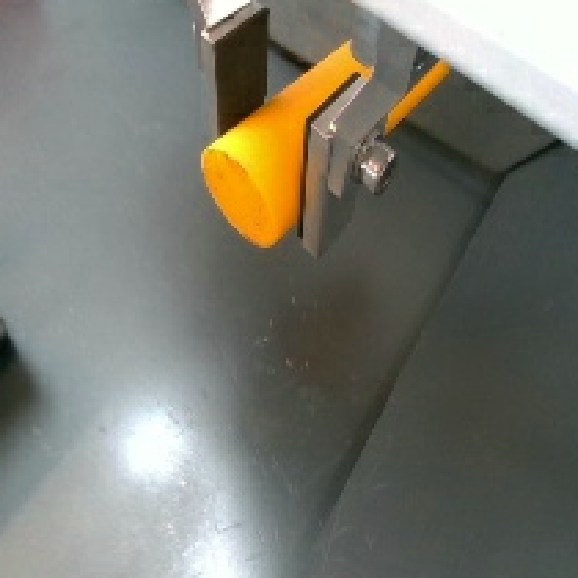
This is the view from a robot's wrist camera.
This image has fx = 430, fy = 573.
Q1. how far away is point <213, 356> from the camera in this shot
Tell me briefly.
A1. It's roughly 18.7 cm from the lens.

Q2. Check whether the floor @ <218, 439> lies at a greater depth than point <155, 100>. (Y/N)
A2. N

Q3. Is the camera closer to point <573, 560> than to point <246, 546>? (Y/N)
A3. Y

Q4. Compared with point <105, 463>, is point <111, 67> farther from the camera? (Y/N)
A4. Y

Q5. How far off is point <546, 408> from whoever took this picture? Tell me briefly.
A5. 13.2 cm, roughly.

